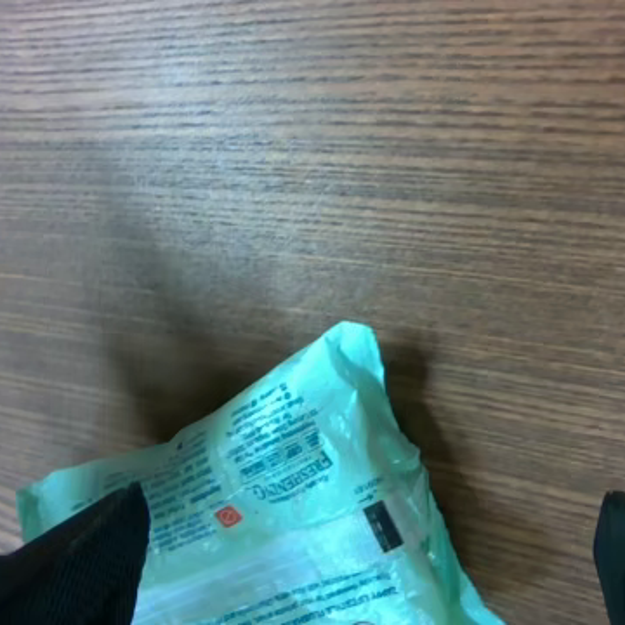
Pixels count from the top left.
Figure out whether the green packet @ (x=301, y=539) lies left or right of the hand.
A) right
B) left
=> B
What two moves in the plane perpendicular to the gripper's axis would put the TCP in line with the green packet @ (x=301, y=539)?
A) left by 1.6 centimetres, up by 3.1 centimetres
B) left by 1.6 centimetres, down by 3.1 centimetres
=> B
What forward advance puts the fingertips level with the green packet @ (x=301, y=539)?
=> 2.5 centimetres
